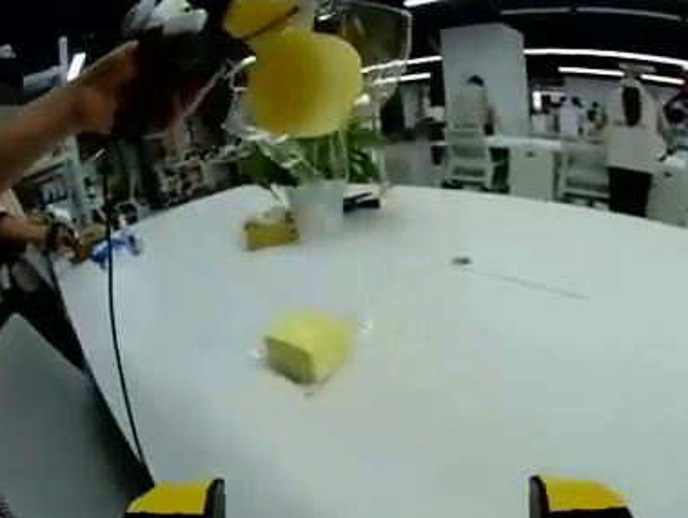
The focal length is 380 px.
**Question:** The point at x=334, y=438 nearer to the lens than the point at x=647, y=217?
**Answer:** yes

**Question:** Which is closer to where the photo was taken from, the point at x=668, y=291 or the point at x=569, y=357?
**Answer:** the point at x=569, y=357

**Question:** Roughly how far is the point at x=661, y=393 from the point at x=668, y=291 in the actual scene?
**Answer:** roughly 28.5 cm

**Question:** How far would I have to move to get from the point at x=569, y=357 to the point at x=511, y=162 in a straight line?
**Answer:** roughly 298.5 cm

